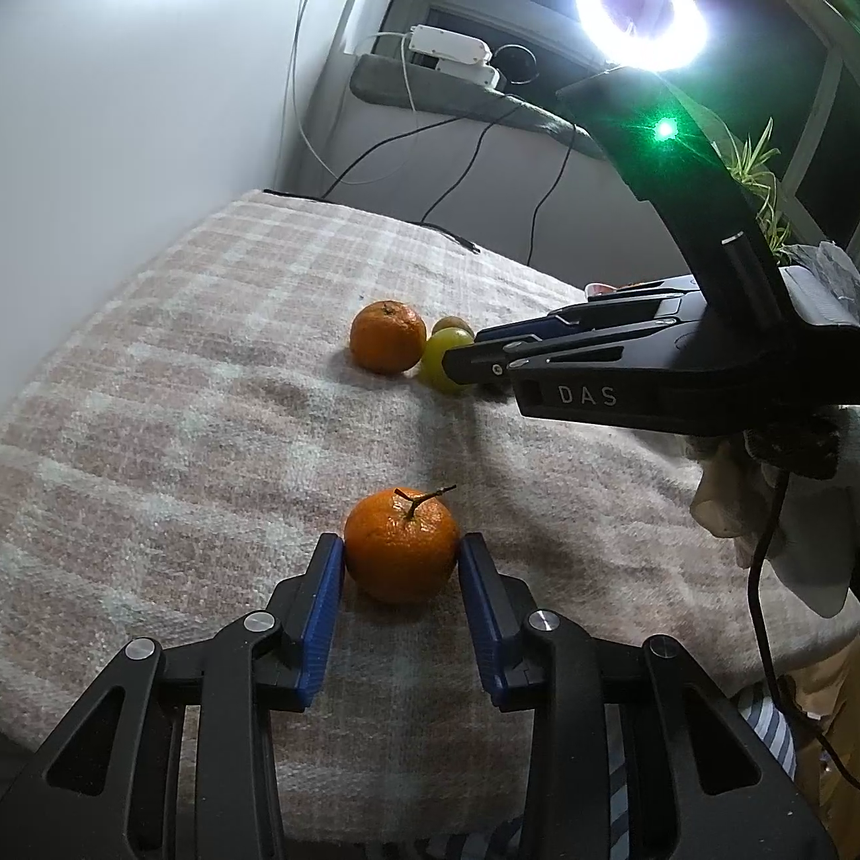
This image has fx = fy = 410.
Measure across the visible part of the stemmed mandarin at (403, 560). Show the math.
Physical span ~ 3.6 cm
Opposite edges: (395, 488), (409, 604)
Span in pixels = sqrt((409 - 395)**2 + (604 - 488)**2) = 117 px
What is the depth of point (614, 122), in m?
0.068
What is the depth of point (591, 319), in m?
0.169
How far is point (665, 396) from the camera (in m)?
0.088
